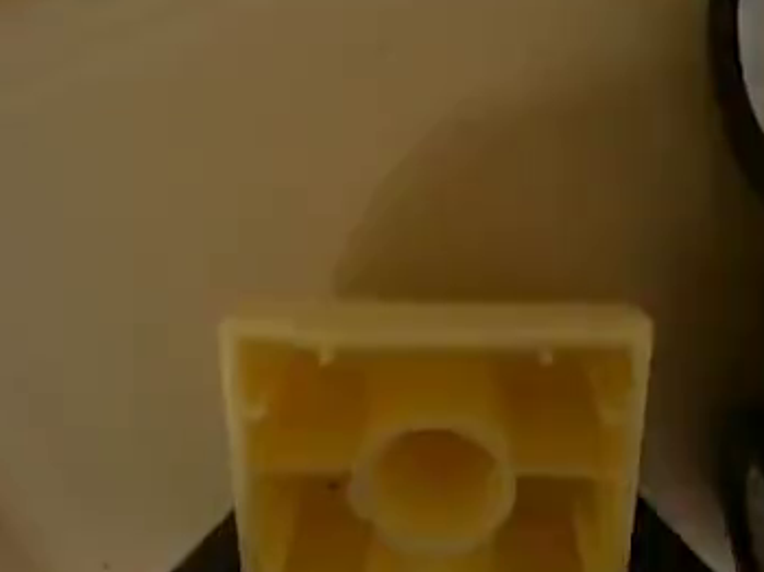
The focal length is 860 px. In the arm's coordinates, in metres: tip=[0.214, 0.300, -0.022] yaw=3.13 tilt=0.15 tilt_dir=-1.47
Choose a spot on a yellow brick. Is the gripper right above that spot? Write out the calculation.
Yellow brick: pixel (435, 533)
Spot straight below the gripper: (435, 536)
Gap right in the image: about 0.000 m
Gap up in the image: about 0.017 m
Image right, in the arm's axes = (cos(yaw), sin(yaw)) = (cos(3.13), sin(3.13)) = (-1.000, 0.012)
Image up, in the arm's axes = (-sin(yaw), cos(yaw)) = (-0.012, -1.000)
Move = gap right * image right + gap up * image up = 0.000 * (-1.000, 0.012) + 0.017 * (-0.012, -1.000) = (0.000, -0.017) m
Goal = tip + move = (0.214, 0.300) + (0.000, -0.017) = (0.214, 0.283) m
Length of the move = sqrt(0.000^2 + (-0.017)^2) = 0.017 m
Lined up (within 0.02 m)? 0.017 < 0.02, so yes
